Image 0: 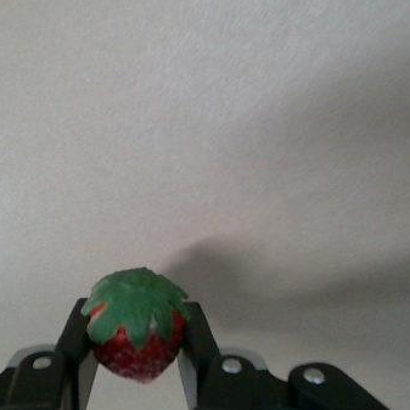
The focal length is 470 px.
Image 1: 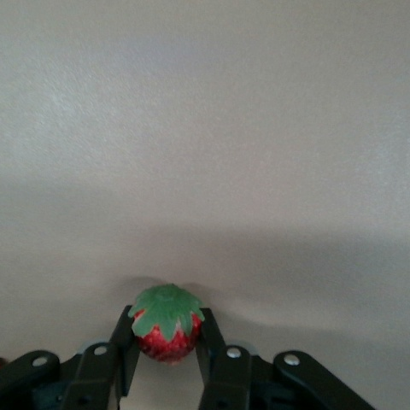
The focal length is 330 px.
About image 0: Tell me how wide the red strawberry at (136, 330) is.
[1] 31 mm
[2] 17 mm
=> 1
